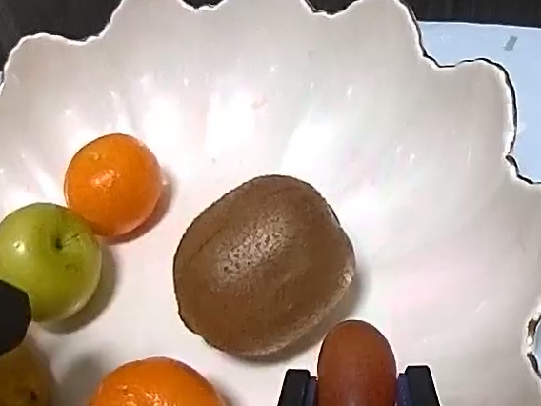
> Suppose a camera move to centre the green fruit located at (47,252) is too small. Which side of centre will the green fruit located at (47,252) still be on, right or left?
left
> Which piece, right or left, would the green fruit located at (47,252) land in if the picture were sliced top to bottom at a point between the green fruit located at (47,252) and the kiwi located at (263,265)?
left
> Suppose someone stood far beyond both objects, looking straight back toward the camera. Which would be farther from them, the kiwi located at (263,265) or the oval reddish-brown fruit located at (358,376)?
the oval reddish-brown fruit
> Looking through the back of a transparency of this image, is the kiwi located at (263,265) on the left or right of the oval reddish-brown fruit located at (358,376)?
right
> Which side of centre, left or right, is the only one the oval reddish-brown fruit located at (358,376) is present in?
right
